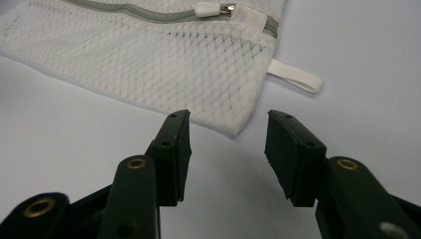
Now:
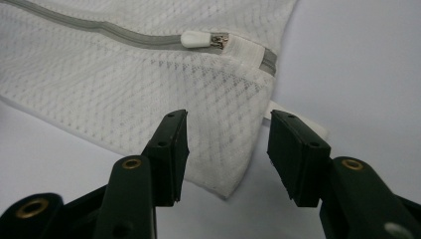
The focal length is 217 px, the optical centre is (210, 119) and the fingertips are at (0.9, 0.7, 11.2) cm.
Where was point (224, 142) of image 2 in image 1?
[232, 92]
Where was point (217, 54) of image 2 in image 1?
[226, 20]
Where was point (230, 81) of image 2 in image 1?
[238, 43]
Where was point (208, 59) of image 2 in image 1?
[218, 25]
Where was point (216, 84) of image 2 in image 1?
[225, 46]
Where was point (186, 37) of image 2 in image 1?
[199, 7]
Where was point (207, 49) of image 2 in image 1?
[217, 17]
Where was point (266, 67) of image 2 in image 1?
[269, 31]
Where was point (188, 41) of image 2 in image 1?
[200, 10]
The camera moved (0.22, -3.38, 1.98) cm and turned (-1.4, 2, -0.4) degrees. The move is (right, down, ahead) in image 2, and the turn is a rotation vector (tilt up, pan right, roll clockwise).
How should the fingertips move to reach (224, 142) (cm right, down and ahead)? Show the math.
In image 1: (232, 92)
Lens distortion: small
Without the rotation = (232, 92) rotated by (1.4, -2, 0.4) degrees = (225, 87)
Shift in y = 87 - 142 = -55 px
Pixels from centre = 87 - 119 = -32 px
Depth = (focal length · move down - pixels from centre · move ahead) / shift = (217 · (-3.38) - (-32) · 1.98) / (-55) = (-733.46 - (-63.36)) / (-55) = -670.1 / (-55) = 12.2 cm
Right of the camera = (x - centre x) · depth / focal length = (224 - 210) · 12.2 / 217 = 0.8 cm
Down from the camera = (y - centre y) · depth / focal length = (142 - 119) · 12.2 / 217 = 1.3 cm
Offset = (right, down, depth) - fingertips = (0.8, 1.3, 12.2) - (0.9, 0.7, 11.2) = (-0.1, 0.6, 1.0) cm
Between the fingers? maybe
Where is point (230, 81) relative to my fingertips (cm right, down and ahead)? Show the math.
In image 1: (238, 43)
Lens distortion: small
Without the rotation = (238, 43) rotated by (1.4, -2, 0.4) degrees = (231, 37)
Shift in y = 37 - 81 = -44 px
Pixels from centre = 37 - 119 = -82 px
Depth = (focal length · move down - pixels from centre · move ahead) / shift = (217 · (-3.38) - (-82) · 1.98) / (-44) = (-733.46 - (-162.36)) / (-44) = -571.1 / (-44) = 13.0 cm
Right of the camera = (x - centre x) · depth / focal length = (230 - 210) · 13.0 / 217 = 1.2 cm
Down from the camera = (y - centre y) · depth / focal length = (81 - 119) · 13.0 / 217 = -2.3 cm
Offset = (right, down, depth) - fingertips = (1.2, -2.3, 13.0) - (0.9, 0.7, 11.2) = (0.3, -3.0, 1.8) cm
Between the fingers? no
